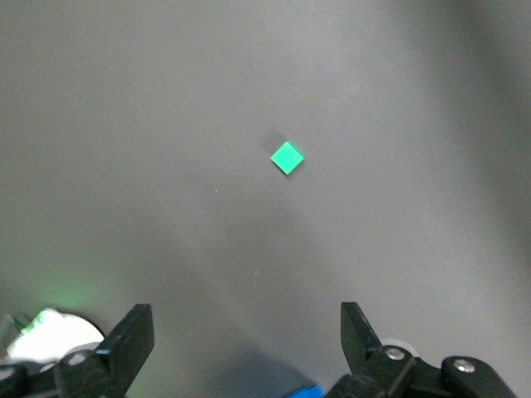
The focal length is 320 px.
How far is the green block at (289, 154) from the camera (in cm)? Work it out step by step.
Physical size ≈ 4.0 cm
Edge pixels: (278, 167), (296, 148)
Apparent size = √((296 − 278)² + (167 − 148)²) = 26 px
Depth = focal length × physical size ÷ apparent size = 320 × 4.0 ÷ 26 = 49.2 cm
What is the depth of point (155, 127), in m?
0.53
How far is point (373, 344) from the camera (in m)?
0.12
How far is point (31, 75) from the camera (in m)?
0.54
